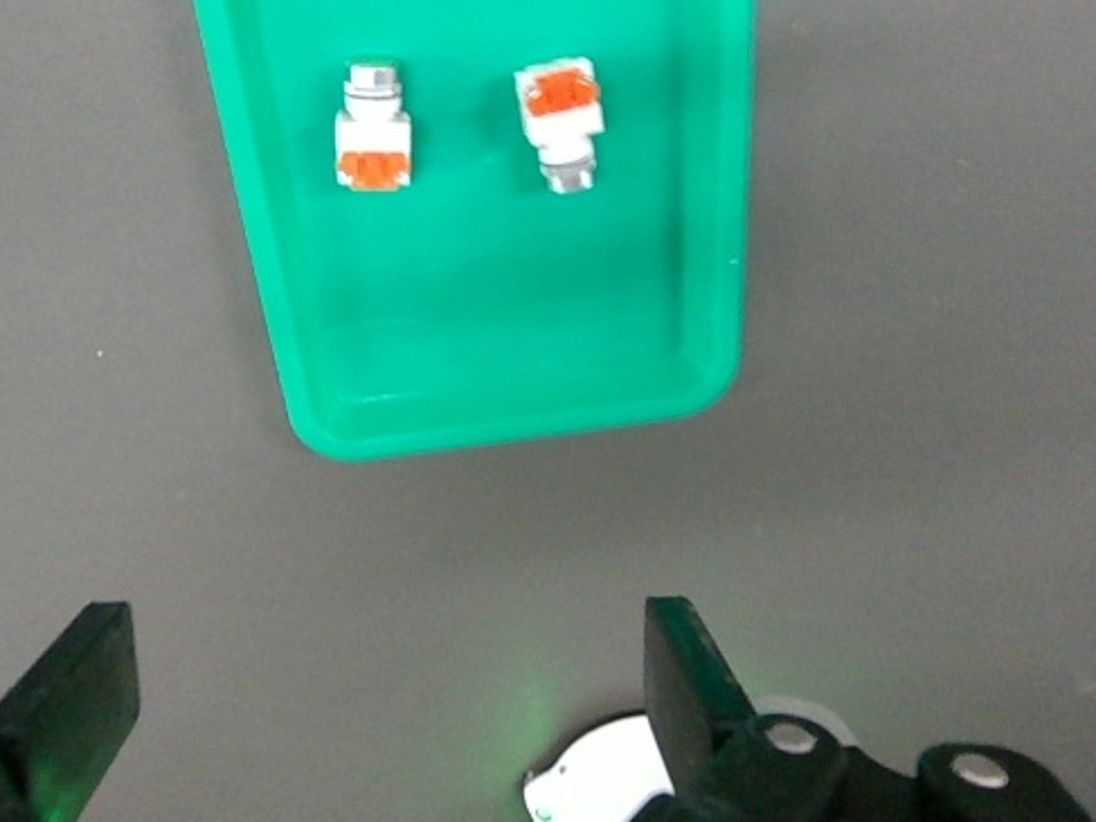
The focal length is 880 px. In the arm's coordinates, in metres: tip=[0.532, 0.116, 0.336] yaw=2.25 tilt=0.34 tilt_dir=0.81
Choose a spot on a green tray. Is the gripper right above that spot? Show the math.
Green tray: at (284, 181)
Where the gripper would land: (397, 183)
Offset right in the picture ≈ -0.060 m
Offset up in the picture ≈ 0.006 m
Picture right, in the arm's axes = (cos(yaw), sin(yaw)) = (cos(2.25), sin(2.25)) = (-0.628, 0.778)
Picture up, in the arm's axes = (-sin(yaw), cos(yaw)) = (-0.778, -0.628)
Move = offset right × picture right + offset up × picture up = -0.060 × (-0.628, 0.778) + 0.006 × (-0.778, -0.628) = (0.033, -0.050) m
New position = tip + move = (0.532, 0.116) + (0.033, -0.050) = (0.565, 0.066) m
Length of the move = √(0.033² + (-0.050)²) = 0.060 m
Lined up (within 0.02 m)? 0.060 ≥ 0.02, so no
